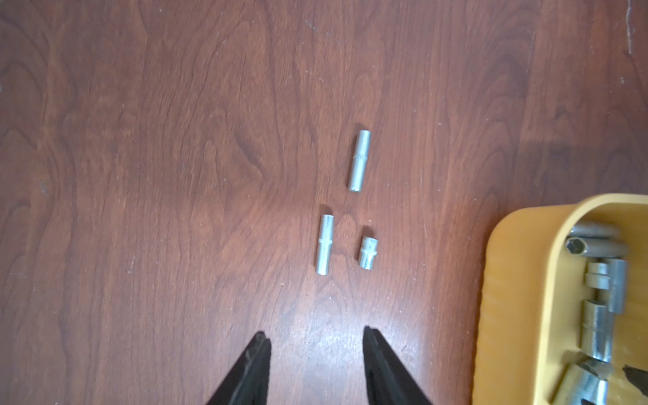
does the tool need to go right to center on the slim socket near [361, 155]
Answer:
Yep.
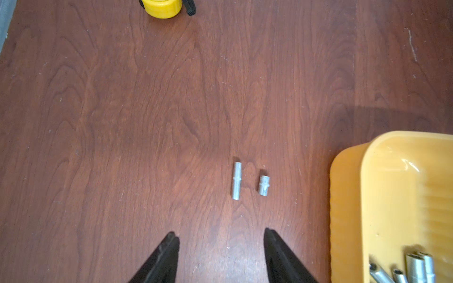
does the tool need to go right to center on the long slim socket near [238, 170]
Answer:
Yep.
